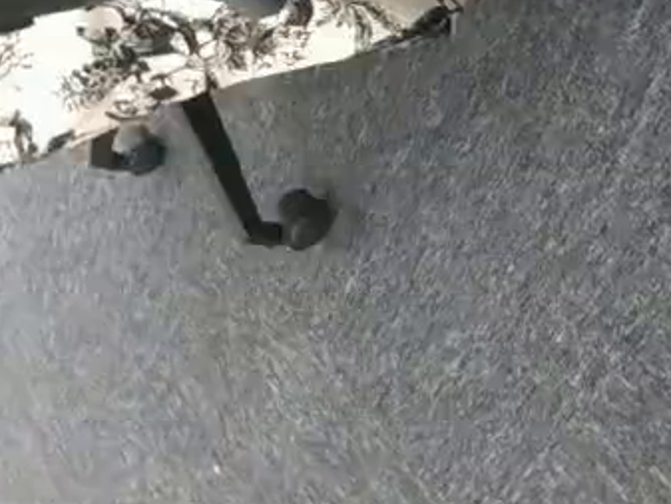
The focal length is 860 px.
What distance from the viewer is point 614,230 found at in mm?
605

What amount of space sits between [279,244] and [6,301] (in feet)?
2.667

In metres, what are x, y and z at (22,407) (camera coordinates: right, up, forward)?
(-0.507, -0.253, 1.439)

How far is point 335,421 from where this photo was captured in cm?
85.0

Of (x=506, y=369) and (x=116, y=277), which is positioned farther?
(x=116, y=277)

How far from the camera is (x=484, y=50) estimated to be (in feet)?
2.280

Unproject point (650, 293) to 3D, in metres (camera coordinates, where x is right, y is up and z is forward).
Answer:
(0.221, -0.029, 0.584)

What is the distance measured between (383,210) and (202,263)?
318mm

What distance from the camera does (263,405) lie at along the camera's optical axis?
94.0 centimetres

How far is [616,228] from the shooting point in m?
0.603

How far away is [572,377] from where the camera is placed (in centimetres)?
63.5

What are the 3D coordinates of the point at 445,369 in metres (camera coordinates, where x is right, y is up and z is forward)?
(0.096, -0.102, 0.737)

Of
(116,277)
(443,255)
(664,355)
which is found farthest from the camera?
(116,277)

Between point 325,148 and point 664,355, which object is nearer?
point 664,355

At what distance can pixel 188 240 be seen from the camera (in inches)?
41.27

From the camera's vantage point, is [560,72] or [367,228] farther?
[367,228]

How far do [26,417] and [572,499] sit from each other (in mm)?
1046

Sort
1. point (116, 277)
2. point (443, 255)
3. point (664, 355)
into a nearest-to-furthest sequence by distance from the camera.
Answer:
point (664, 355) < point (443, 255) < point (116, 277)

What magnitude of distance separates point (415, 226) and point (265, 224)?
16.1 centimetres

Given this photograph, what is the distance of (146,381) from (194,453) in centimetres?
13.4

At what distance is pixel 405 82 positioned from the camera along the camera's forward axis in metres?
0.763

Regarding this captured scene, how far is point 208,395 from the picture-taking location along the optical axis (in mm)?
1024

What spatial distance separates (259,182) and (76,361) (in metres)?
0.524
